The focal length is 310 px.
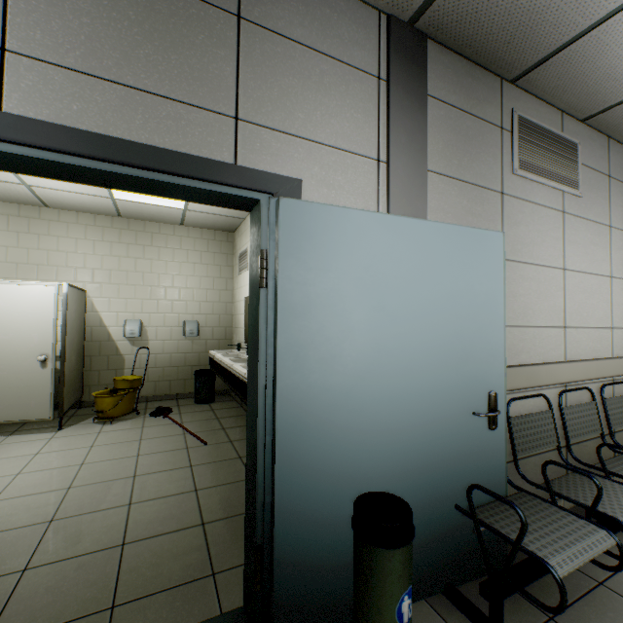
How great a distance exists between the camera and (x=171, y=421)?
4547 mm

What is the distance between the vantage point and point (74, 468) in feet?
10.1

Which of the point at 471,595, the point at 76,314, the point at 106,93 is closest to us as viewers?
the point at 106,93

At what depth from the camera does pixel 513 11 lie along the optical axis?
5.90 feet

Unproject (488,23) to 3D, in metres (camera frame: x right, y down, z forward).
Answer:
(1.07, -1.73, 1.88)

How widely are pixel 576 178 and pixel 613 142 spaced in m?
0.91

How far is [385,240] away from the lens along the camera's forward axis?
162 cm

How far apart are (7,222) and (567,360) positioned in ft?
24.6

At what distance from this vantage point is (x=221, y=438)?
12.9ft

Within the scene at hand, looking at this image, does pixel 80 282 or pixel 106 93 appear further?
pixel 80 282

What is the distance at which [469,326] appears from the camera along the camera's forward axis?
5.93ft

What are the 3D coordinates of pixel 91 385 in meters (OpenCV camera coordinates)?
(-3.75, 1.27, 5.30)

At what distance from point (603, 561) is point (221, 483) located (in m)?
2.80

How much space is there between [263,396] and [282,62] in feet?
5.40

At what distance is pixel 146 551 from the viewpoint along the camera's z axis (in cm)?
200

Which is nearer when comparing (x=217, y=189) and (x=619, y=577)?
(x=217, y=189)

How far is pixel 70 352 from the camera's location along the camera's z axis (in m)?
4.46

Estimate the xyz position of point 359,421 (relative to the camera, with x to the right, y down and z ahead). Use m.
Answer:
(0.24, 0.54, 1.54)

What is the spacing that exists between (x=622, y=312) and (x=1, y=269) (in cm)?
810

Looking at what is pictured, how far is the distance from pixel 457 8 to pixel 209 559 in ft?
11.8

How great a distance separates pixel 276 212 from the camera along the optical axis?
4.77ft

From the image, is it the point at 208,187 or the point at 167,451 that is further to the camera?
the point at 167,451

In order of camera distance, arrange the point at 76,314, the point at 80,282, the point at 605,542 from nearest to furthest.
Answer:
the point at 605,542
the point at 76,314
the point at 80,282
